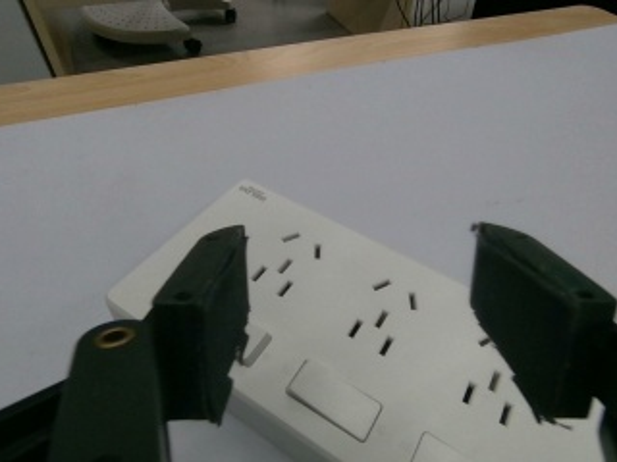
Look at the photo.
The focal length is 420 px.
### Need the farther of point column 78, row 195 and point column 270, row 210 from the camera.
Point column 78, row 195

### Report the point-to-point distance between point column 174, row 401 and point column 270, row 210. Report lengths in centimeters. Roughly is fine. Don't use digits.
Thirteen centimetres

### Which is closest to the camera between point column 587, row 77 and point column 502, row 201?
Point column 502, row 201

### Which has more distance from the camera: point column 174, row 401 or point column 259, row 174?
Point column 259, row 174

